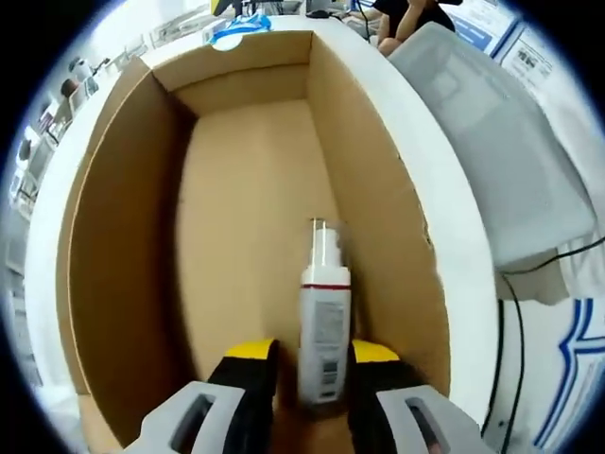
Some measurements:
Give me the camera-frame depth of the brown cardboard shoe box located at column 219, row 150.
154 millimetres

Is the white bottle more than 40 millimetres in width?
nope

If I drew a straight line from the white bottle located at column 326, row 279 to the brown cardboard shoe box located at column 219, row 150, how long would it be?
150 millimetres

